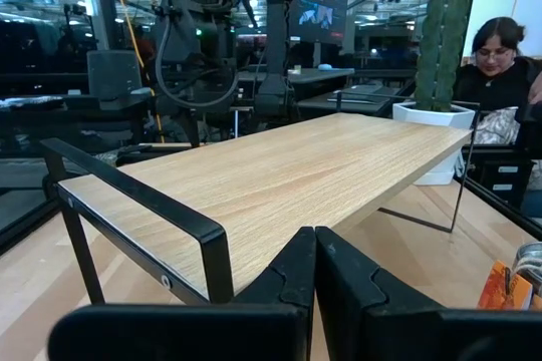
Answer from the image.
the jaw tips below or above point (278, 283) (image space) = above
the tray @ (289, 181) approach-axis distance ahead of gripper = 130 mm
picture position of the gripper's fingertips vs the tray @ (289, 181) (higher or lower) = lower
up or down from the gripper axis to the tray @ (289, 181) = down
